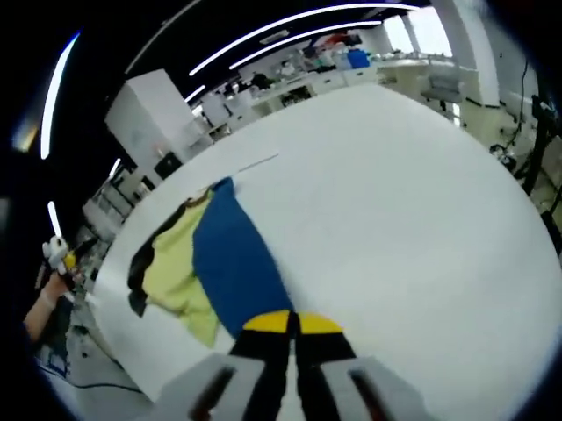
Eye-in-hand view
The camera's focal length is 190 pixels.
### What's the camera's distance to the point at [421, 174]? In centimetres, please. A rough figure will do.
21 centimetres

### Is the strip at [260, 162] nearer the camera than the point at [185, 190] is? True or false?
true

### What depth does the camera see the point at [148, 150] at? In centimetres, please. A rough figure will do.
215 centimetres

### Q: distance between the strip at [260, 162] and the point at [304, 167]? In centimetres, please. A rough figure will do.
16 centimetres

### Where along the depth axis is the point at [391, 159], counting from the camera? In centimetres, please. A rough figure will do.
26 centimetres

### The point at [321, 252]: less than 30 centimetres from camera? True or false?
true

